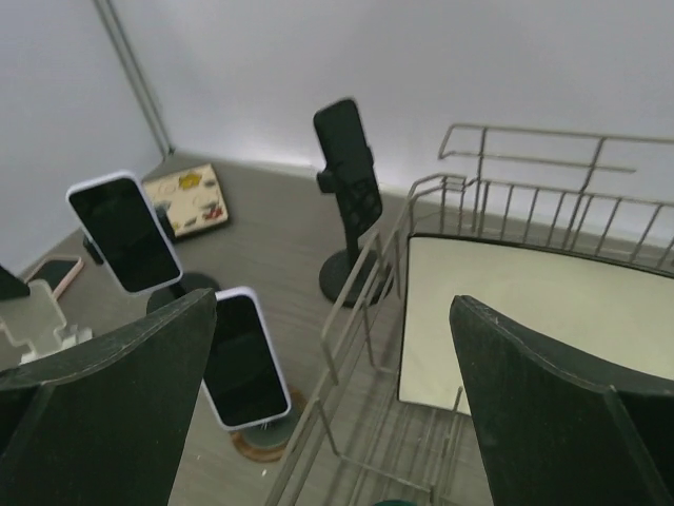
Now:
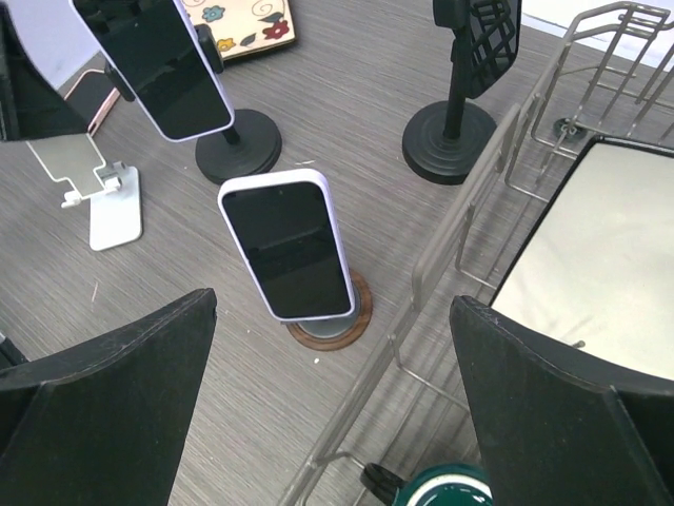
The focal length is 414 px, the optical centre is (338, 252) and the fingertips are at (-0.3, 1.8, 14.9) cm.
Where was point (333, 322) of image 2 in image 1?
[275, 427]
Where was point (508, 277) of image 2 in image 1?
[402, 356]
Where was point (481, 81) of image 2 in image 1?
[361, 226]
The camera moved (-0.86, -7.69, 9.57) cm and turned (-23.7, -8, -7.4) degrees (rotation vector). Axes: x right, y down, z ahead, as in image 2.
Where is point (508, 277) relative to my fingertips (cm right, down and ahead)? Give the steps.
Match in image 1: (402, 356)
Lens distortion: small
With the camera's turn undone = (402, 356) rotated by (23.7, 8, 7.4) degrees = (458, 194)
Parallax in y = 194 - 277 = -83 px
Pixels from centre = 194 - 252 = -58 px
Depth = (focal length * move down - pixels from centre * move ahead) / parallax = (414 * (-7.69) - (-58) * 9.57) / (-83) = (-3183.66 - (-555.06)) / (-83) = -2628.6 / (-83) = 31.7 cm
Right of the camera = (x - centre x) * depth / focal length = (508 - 338) * 31.7 / 414 = 13.0 cm
Down from the camera = (y - centre y) * depth / focal length = (277 - 252) * 31.7 / 414 = 1.9 cm
Offset = (right, down, depth) - fingertips = (13.0, 1.9, 31.7) - (-0.3, 1.8, 14.9) = (13.3, 0.1, 16.8) cm
Between the fingers? no
